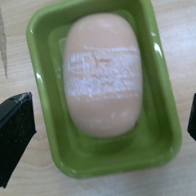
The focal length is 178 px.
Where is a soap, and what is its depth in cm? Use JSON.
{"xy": [103, 75], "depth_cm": 11.8}
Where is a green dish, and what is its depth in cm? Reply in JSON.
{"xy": [166, 118], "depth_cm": 12.2}
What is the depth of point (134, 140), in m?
0.145
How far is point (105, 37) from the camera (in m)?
0.120
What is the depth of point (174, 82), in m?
0.149
